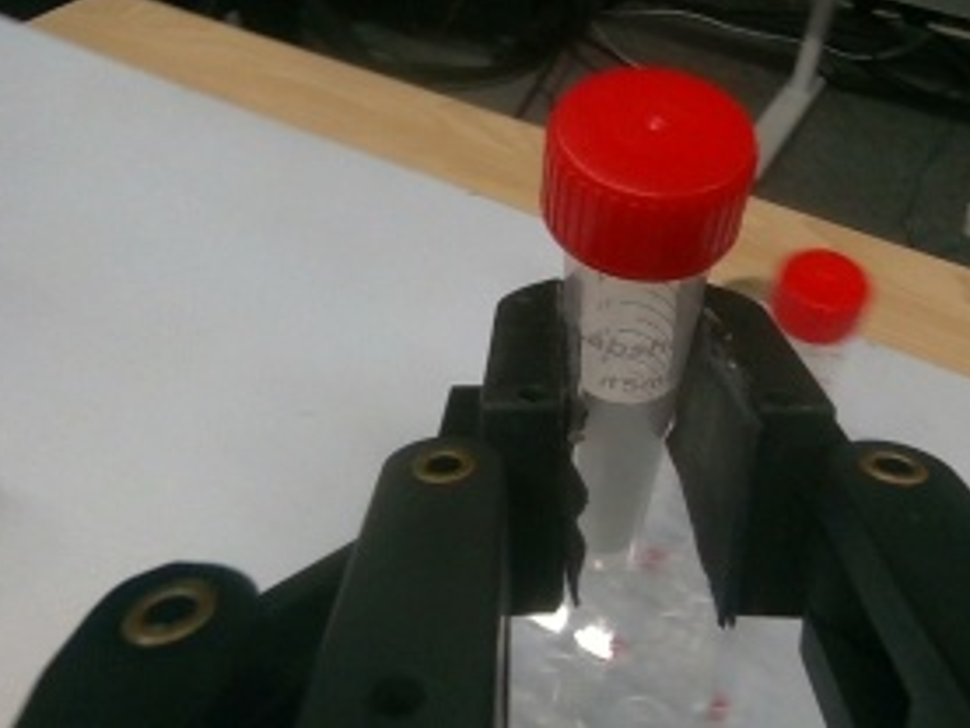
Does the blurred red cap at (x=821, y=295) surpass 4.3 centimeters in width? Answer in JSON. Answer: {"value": false}
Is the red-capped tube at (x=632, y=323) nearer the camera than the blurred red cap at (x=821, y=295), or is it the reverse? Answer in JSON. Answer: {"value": "red-capped tube"}
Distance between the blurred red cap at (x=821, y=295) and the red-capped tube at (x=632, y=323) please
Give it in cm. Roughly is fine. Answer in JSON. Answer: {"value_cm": 10}
